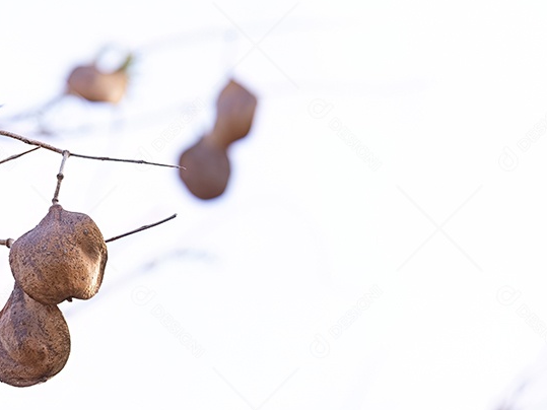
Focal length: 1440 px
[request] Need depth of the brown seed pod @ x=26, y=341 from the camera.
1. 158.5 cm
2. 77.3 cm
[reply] 2
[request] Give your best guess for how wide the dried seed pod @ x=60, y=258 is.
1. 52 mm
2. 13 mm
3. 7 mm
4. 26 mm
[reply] 1
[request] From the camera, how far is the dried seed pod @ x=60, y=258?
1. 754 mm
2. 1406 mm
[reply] 1
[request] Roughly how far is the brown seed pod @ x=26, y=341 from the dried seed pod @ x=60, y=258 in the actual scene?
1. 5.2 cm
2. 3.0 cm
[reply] 1
